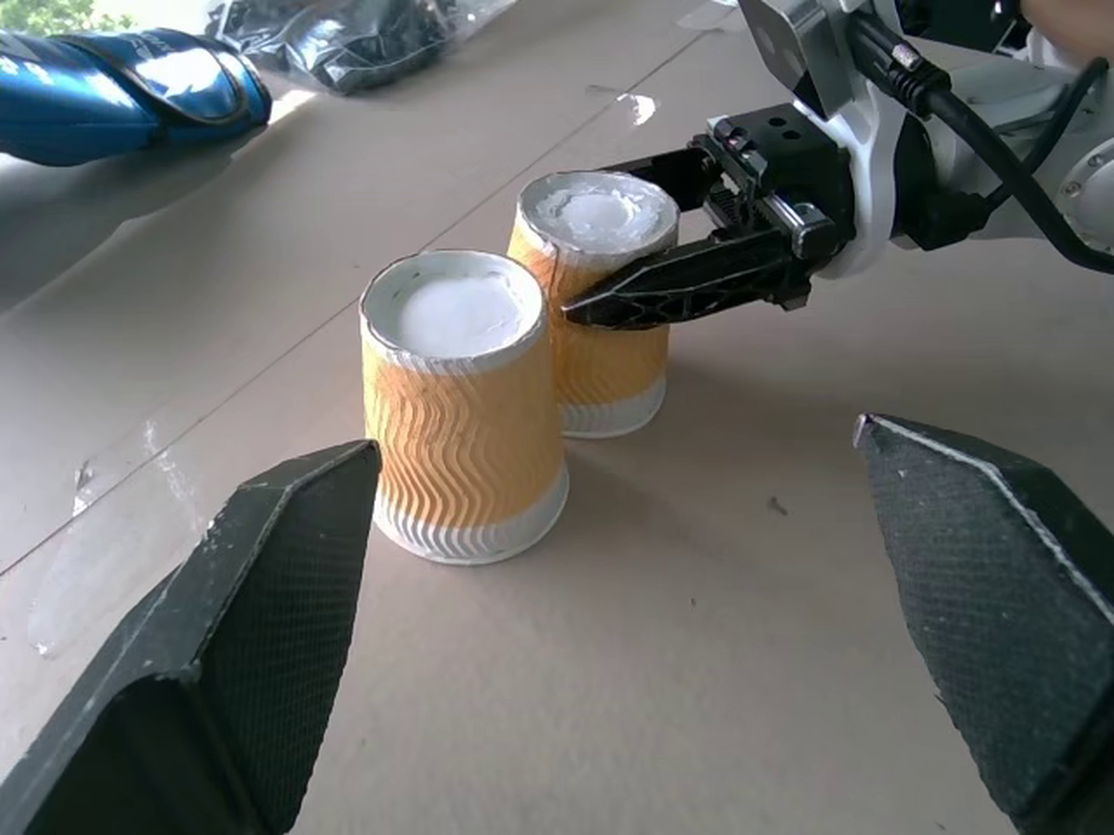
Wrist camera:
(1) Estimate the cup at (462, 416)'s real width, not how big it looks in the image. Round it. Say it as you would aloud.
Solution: six centimetres
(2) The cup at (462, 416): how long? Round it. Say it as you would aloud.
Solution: ten centimetres
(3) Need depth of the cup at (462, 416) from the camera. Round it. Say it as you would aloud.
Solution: nineteen centimetres
